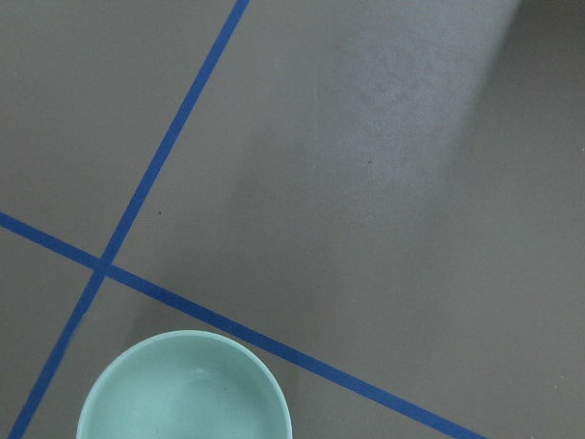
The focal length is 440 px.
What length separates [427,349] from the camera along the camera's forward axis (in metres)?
0.34

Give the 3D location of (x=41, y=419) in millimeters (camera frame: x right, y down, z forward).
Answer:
(-187, 149, 330)

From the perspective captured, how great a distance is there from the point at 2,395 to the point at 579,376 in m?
0.44

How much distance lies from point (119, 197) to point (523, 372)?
343 millimetres

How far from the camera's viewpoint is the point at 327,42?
1.234 ft

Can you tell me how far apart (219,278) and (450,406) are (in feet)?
0.66

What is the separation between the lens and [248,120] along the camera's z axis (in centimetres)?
36.6

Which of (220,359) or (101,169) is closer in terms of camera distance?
(220,359)

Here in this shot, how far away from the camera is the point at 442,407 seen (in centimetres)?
33.6

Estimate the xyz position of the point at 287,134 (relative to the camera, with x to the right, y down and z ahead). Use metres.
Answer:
(-0.004, -0.069, 0.364)

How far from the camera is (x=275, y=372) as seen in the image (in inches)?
13.30

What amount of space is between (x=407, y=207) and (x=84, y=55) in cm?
29.6

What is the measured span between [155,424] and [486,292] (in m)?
0.27

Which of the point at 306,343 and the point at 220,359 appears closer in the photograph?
the point at 220,359

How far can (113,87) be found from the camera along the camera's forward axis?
368 millimetres

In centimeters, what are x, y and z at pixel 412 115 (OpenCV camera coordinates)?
(9.9, -8.6, 36.8)

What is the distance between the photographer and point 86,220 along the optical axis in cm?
35.2

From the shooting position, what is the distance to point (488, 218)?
35.7 centimetres

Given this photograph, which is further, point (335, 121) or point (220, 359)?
point (335, 121)

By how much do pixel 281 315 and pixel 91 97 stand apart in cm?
23.7

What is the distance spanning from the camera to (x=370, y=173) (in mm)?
361
